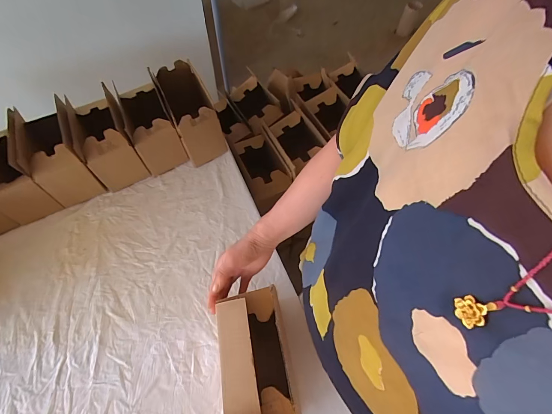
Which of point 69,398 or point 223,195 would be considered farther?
point 223,195

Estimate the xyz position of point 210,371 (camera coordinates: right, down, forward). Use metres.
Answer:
(-0.125, 0.306, 0.575)

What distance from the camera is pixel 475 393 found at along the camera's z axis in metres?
0.195

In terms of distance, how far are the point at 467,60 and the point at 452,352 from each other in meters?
0.190

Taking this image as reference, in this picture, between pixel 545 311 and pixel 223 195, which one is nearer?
pixel 545 311

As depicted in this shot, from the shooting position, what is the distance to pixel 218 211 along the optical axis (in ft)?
2.419

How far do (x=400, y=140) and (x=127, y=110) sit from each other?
2.364 feet

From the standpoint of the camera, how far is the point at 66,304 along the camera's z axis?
2.058ft

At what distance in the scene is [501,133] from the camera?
0.556 ft

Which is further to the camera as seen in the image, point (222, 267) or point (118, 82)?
point (118, 82)

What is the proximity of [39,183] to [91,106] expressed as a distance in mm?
238

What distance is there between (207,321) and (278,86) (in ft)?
3.585

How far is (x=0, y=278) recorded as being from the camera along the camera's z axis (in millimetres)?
654

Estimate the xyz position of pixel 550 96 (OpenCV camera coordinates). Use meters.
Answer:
(0.134, -0.055, 0.154)

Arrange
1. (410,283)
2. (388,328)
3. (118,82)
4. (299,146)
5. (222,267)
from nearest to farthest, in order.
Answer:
(410,283) < (388,328) < (222,267) < (299,146) < (118,82)

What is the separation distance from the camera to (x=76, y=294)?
63.7 cm

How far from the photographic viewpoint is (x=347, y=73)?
111.7cm

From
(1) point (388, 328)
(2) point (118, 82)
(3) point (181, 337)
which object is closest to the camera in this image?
(1) point (388, 328)

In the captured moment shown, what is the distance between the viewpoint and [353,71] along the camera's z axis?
1.111 m

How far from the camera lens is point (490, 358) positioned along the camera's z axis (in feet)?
0.602

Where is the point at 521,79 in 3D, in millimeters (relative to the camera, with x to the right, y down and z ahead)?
(130, -68, 166)

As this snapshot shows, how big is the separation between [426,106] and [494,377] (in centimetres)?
18.6

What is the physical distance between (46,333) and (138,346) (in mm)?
198
